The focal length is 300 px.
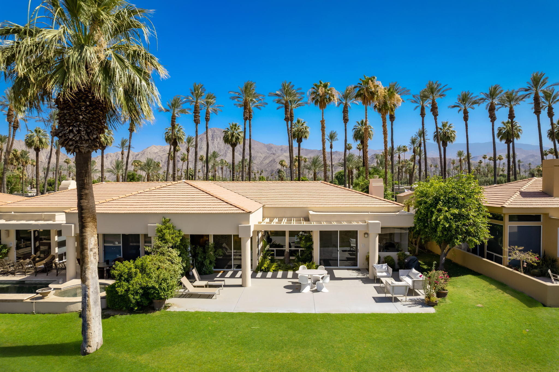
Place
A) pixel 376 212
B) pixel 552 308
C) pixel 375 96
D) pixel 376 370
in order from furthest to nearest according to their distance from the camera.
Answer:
1. pixel 375 96
2. pixel 376 212
3. pixel 552 308
4. pixel 376 370

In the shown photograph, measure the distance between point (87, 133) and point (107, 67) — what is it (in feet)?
7.11

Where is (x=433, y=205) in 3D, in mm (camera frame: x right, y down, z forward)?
(8726, 1119, 17016)

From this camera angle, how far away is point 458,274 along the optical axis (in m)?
17.6

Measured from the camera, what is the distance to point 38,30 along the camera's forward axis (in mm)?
8789

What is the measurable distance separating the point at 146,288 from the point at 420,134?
78063mm

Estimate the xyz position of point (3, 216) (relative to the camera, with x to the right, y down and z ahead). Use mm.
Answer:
(-18578, 2028, 20234)

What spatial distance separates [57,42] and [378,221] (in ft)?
53.1

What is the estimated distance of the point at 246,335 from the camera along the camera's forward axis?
34.6 feet

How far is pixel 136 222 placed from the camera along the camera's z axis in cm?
1603

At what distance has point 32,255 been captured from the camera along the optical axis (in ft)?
63.5

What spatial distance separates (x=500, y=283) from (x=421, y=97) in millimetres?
38356

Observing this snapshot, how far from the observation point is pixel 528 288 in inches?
555

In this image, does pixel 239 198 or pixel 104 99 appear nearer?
pixel 104 99

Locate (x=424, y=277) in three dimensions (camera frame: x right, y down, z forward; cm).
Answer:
(691, 436, 1436)

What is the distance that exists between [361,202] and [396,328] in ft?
34.9

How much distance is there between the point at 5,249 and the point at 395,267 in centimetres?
2454

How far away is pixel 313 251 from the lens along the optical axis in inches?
748

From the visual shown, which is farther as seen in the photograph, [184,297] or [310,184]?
[310,184]

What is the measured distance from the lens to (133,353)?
9.48 m

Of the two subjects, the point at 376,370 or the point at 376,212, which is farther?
the point at 376,212

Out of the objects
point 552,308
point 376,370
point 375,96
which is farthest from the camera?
point 375,96

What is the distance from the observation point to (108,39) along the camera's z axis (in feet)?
30.7
